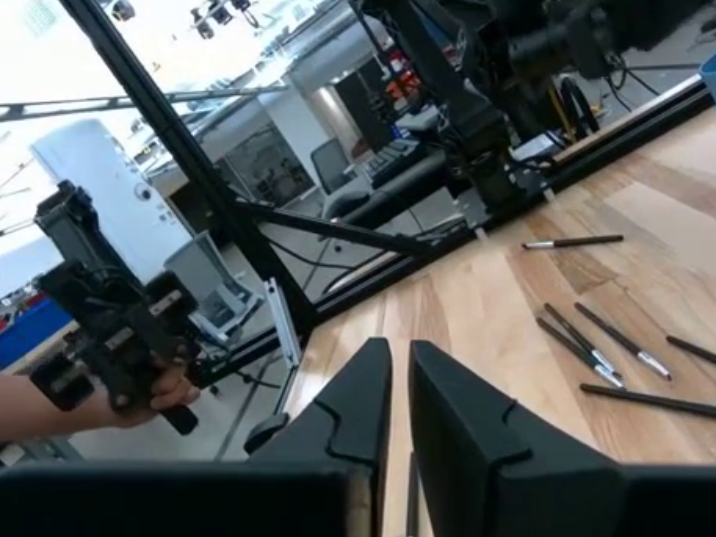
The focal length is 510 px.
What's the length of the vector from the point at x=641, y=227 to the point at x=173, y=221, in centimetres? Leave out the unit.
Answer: 358
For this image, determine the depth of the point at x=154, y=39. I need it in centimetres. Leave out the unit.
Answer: 492
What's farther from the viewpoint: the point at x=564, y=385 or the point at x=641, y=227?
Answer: point at x=641, y=227
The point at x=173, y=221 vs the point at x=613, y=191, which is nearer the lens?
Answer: point at x=613, y=191
